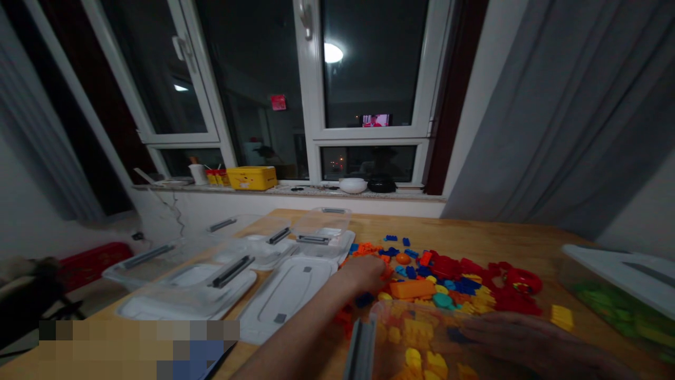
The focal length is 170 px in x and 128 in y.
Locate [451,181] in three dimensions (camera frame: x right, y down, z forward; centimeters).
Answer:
(48.0, -5.5, 74.7)

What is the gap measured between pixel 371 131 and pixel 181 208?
1320 millimetres

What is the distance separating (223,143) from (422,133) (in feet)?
3.601

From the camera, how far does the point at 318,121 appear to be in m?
0.857

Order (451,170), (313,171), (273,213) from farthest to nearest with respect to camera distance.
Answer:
(313,171) → (273,213) → (451,170)

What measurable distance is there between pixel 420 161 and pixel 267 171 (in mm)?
809

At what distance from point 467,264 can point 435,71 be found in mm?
964

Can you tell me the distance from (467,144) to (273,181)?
0.966m

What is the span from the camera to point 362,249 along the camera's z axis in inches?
21.78

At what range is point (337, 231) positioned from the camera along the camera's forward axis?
670 mm

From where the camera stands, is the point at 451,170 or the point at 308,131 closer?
the point at 451,170

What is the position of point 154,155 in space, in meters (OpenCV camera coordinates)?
(-1.263, -0.321, 1.138)

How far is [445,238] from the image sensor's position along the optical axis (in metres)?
0.653

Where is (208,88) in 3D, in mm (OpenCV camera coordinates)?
(-713, -726, 903)

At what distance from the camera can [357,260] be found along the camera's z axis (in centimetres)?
34.9

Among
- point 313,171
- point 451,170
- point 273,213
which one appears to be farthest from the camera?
point 313,171

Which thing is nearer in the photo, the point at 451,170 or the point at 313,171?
the point at 451,170

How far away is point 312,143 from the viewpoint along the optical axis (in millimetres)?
924

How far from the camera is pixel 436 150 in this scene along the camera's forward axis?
72.2 centimetres

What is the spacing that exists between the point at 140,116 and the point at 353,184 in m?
1.487

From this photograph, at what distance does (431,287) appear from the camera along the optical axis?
0.379 m

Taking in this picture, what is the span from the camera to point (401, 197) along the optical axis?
2.656ft

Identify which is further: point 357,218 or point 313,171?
point 313,171
